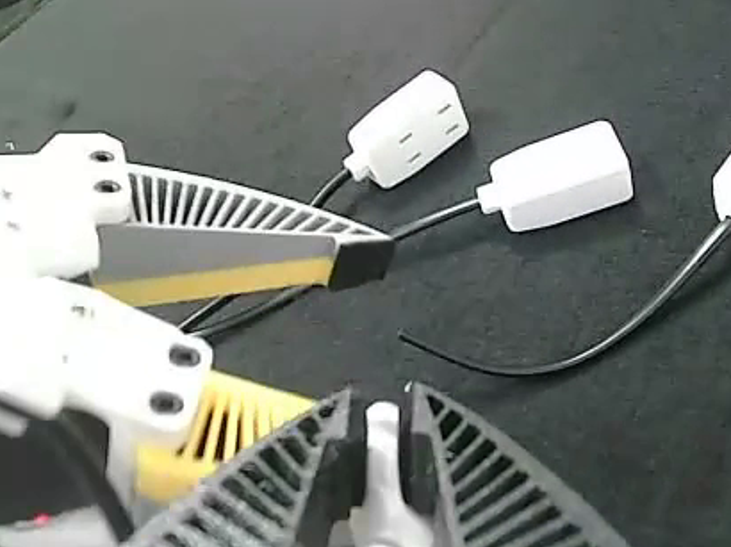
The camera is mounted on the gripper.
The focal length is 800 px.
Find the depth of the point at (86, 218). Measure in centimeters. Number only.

17.9

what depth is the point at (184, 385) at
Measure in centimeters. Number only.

13.8

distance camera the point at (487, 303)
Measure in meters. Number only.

0.308

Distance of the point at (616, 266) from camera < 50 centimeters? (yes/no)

yes

